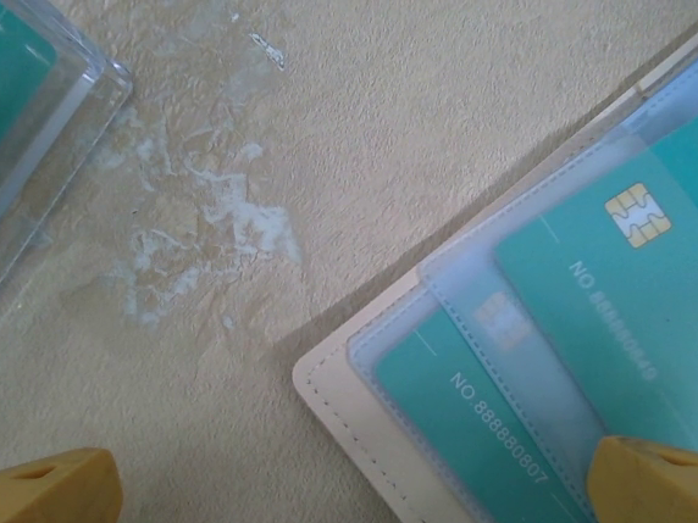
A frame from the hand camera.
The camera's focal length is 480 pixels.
### In the camera image, which one lacks the other on its left side: the teal-green card near [6, 60] or the teal credit card near [432, 378]?
The teal-green card.

### A guess about which side of the teal credit card near [432, 378] the teal-green card near [6, 60] is on turned out correct. Which side was guessed, left or right?
Left.

